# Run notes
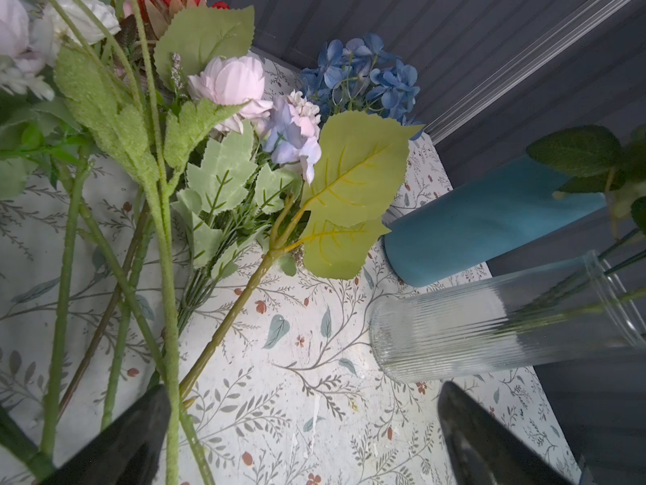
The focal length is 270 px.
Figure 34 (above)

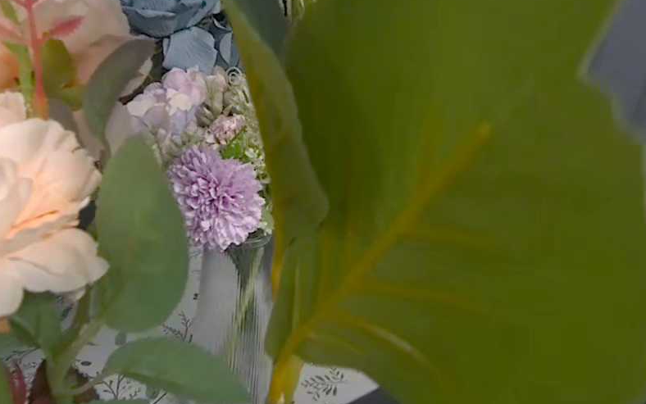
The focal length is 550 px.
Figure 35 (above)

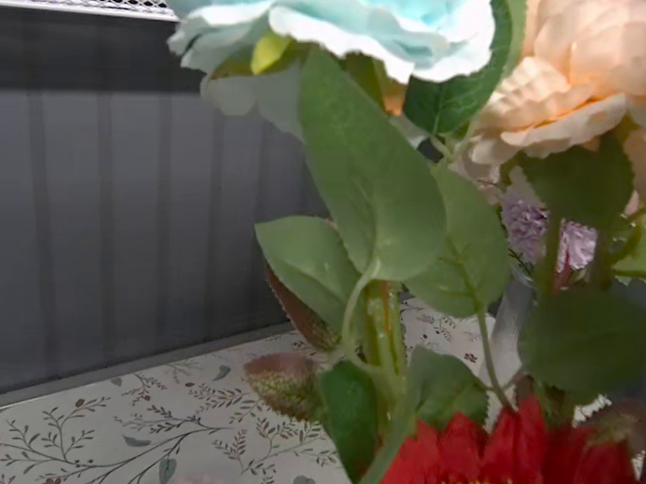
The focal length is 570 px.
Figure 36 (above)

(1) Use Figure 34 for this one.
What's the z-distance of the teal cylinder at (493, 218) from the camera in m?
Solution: 0.301
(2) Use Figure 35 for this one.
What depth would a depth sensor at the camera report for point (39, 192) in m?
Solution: 0.129
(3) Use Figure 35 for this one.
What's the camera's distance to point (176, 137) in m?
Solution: 0.388
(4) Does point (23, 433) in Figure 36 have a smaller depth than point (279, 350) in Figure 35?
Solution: no
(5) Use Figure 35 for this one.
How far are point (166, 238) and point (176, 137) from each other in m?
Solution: 0.262
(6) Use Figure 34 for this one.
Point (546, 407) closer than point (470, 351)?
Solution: no
